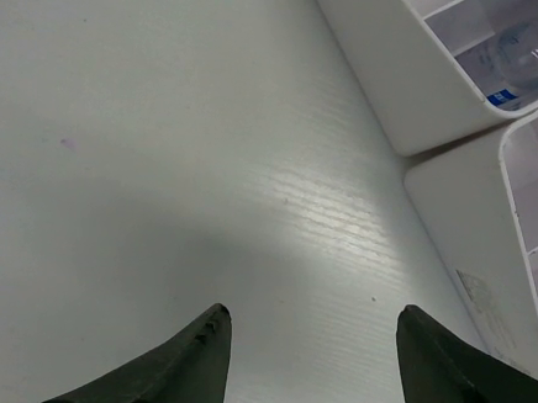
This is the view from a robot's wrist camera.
What about the white organiser at pixel (376, 54), within 300 mm of the jaw tips? Yes or no?

yes

